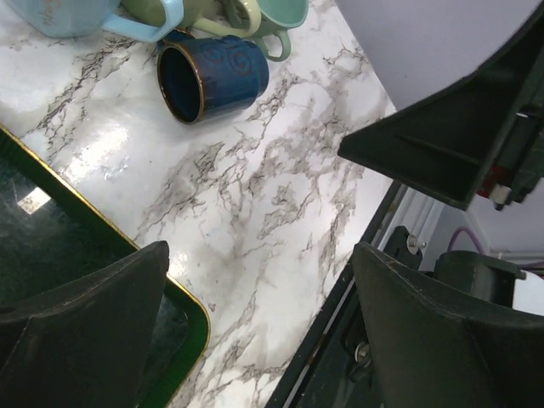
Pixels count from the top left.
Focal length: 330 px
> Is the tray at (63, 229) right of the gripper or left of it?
The tray at (63, 229) lies to the gripper's left.
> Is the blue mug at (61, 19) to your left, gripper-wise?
yes
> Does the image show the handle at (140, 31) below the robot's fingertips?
No.
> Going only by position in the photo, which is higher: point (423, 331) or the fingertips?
The fingertips are higher in the photo.
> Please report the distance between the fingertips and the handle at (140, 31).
The distance from the fingertips to the handle at (140, 31) is 184 mm.
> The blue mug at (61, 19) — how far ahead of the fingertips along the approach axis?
Along where the gripper points, the separation between its tips and the blue mug at (61, 19) is 152 mm.
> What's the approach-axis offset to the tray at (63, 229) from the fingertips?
The axial distance from the jaws to the tray at (63, 229) is 57 mm.
